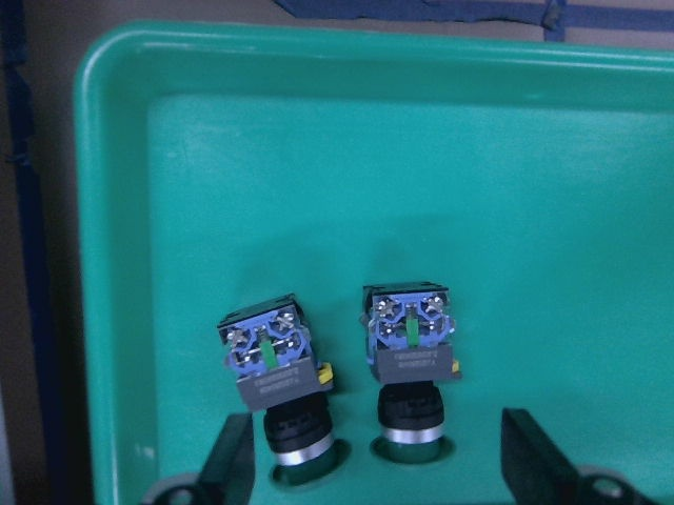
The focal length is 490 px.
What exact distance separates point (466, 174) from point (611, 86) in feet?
0.241

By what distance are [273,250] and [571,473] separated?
14.9 cm

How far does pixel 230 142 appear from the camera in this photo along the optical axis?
0.215m

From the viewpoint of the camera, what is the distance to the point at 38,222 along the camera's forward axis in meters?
0.211

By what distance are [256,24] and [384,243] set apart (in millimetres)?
112

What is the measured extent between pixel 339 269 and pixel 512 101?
0.111 m

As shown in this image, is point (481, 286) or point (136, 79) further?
point (481, 286)

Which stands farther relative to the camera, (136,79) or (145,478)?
(145,478)

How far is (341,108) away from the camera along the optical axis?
219 millimetres

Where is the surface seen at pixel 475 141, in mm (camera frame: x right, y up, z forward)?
(63, 51, 227)

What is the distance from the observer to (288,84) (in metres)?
0.210

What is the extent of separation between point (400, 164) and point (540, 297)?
95 millimetres

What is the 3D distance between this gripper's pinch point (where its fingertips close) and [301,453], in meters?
0.055

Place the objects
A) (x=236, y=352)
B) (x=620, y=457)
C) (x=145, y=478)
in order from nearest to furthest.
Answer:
(x=236, y=352) < (x=145, y=478) < (x=620, y=457)

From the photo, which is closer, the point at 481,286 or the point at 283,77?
the point at 283,77

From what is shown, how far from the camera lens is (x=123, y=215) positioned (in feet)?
0.669

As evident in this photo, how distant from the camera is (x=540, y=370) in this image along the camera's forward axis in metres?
0.243

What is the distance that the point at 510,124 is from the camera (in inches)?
8.95

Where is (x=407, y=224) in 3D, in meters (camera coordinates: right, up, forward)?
(0.032, 0.013, 0.229)

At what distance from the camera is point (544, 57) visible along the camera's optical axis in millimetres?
205

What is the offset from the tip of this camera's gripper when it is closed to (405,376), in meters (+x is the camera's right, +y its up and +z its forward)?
(0.016, 0.006, 0.046)

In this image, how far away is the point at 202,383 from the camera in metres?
0.227

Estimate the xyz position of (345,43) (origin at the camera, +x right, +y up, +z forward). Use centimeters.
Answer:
(0.3, 8.5, 19.9)

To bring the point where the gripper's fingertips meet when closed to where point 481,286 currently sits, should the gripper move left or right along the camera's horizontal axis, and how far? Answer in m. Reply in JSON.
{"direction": "right", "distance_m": 0.057}

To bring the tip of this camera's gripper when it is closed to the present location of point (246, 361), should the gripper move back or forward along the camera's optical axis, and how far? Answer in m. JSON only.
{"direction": "forward", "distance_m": 0.037}

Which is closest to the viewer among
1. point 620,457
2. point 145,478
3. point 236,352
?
point 236,352

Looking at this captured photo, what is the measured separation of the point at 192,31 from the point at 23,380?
0.540ft
